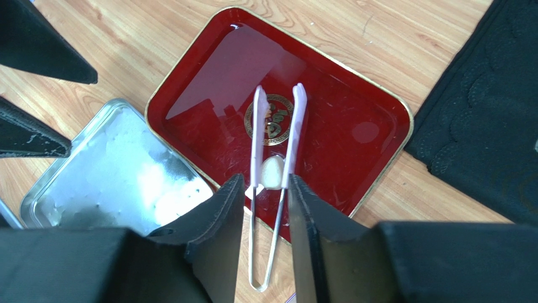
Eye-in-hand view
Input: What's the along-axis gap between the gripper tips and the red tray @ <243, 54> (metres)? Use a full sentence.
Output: The gripper's remaining advance to be level with the red tray @ <243, 54> is 0.194 metres.
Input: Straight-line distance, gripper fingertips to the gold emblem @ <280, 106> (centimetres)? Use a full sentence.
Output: Measured from the fingertips, the gold emblem @ <280, 106> is 14.9 centimetres away.
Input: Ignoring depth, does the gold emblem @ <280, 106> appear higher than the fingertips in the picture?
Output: Yes.
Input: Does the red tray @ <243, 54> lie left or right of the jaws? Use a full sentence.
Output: To line up with the red tray @ <243, 54>, the gripper must shift left.
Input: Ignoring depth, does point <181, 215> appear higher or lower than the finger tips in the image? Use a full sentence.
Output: Point <181, 215> is lower in the image.
